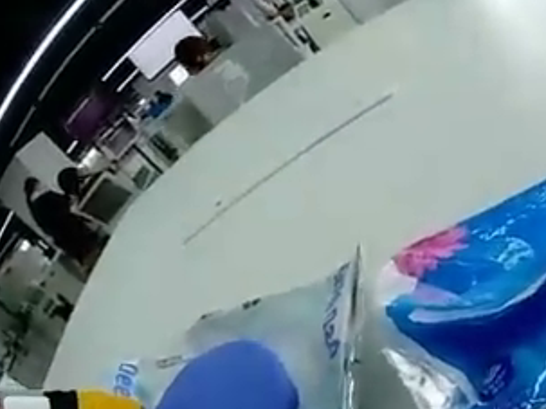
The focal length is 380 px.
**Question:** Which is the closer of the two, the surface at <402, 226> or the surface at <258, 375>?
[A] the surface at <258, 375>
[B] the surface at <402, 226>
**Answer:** [A]

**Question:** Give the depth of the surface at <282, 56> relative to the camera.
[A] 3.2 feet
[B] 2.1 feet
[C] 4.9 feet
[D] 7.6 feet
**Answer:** [C]

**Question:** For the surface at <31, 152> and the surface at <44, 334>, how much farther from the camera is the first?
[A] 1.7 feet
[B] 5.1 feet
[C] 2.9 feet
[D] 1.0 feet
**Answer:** [C]

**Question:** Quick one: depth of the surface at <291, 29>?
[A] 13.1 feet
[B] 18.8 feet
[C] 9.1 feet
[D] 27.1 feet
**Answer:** [C]

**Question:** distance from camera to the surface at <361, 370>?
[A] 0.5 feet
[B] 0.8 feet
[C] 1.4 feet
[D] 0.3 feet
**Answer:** [A]

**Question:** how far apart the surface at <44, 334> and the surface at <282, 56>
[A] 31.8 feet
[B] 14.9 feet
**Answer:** [B]

